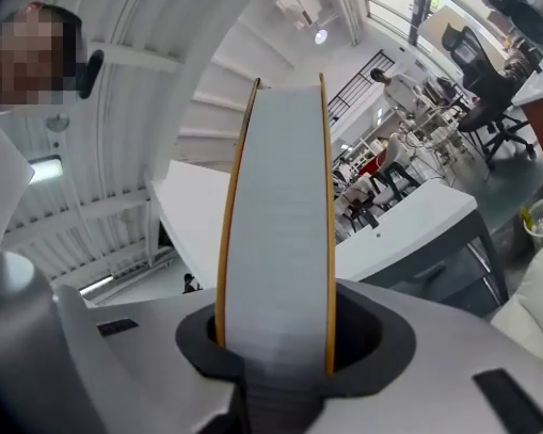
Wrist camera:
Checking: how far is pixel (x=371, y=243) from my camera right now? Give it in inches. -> Roughly 23.2 inches
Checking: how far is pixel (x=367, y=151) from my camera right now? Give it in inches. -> Roughly 204.1 inches
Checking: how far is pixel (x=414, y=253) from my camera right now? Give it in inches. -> Roughly 14.1 inches
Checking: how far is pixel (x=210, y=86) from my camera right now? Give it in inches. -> Roughly 157.7 inches
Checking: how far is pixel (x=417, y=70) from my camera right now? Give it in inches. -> Roughly 102.9 inches
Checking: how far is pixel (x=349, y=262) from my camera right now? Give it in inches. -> Roughly 23.9 inches
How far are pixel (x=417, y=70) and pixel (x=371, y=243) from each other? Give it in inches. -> Roughly 262.3 inches
